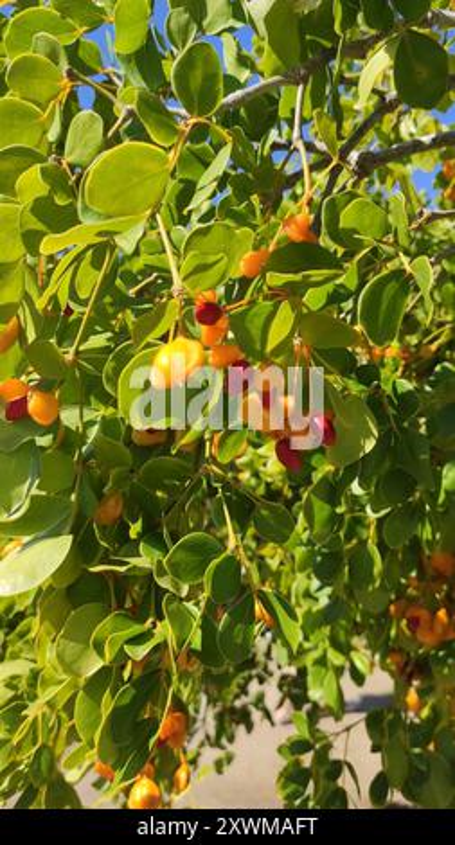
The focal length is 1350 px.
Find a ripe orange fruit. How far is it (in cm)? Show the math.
Position in the image: (177, 362)
Edge pixels: (151, 383), (200, 344)
Size in the image = √((200 − 151)² + (383 − 344)²) = 63 px
Real size ≈ 1.4 cm
Distance = focal length × real size ÷ size in the image = 1350 × 1.4 ÷ 63 = 30.0 cm
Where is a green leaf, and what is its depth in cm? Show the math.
Position in the image: (90, 234)
Edge pixels: (42, 247), (142, 220)
Size in the image = √((142 − 42)² + (247 − 220)²) = 104 px
Real size ≈ 2.2 cm
Distance = focal length × real size ÷ size in the image = 1350 × 2.2 ÷ 104 = 28.6 cm
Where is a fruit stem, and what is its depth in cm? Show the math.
Position in the image: (301, 144)
Edge pixels: (299, 85), (306, 205)
Size in the image = √((306 − 299)² + (205 − 85)²) = 120 px
Real size ≈ 3.1 cm
Distance = focal length × real size ÷ size in the image = 1350 × 3.1 ÷ 120 = 34.9 cm
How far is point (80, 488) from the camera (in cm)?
34.4
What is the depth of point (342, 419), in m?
0.333
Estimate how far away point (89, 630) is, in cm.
35.0
